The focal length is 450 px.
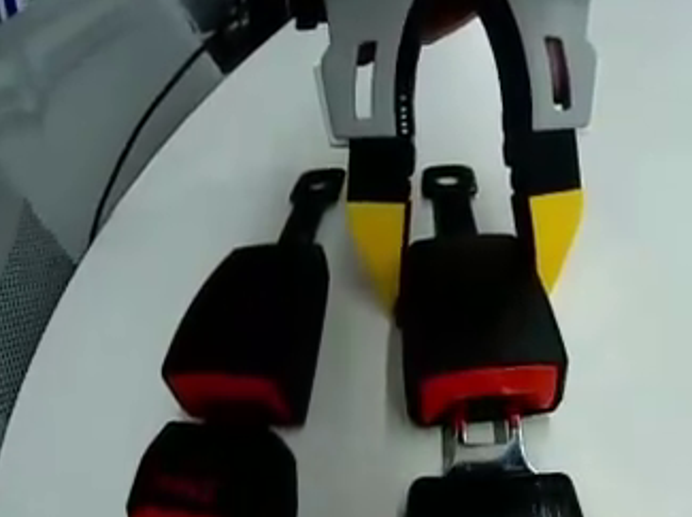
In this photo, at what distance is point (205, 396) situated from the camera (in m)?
0.143

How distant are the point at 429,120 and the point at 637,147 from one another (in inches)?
5.73

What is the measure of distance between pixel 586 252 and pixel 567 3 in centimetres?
11.9

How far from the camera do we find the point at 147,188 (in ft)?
1.050

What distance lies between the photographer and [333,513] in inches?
5.05

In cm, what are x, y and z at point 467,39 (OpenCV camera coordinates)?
(11.5, -24.9, 45.0)

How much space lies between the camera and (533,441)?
13.1 centimetres

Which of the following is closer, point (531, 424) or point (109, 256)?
point (531, 424)

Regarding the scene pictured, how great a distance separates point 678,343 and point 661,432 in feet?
0.149

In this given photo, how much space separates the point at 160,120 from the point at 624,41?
0.507m

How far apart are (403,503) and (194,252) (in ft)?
0.580

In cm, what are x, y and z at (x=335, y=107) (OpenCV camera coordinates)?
(-0.6, -5.1, 14.8)

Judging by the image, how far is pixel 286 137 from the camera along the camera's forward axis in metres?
0.327

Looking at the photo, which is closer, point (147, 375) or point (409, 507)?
point (409, 507)

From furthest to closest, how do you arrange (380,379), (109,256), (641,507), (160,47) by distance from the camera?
1. (160,47)
2. (109,256)
3. (380,379)
4. (641,507)

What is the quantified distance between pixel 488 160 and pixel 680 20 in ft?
2.098

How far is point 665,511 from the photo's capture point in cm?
10.0

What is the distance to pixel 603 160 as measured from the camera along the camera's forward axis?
0.801 feet

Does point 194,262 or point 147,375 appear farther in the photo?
point 194,262

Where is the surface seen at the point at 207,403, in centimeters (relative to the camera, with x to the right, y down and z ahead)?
(-4.9, 4.6, 14.4)

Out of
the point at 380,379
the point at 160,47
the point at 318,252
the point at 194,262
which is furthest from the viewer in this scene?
the point at 160,47

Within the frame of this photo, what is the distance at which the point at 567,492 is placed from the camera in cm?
9.9

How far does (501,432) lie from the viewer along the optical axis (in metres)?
0.124
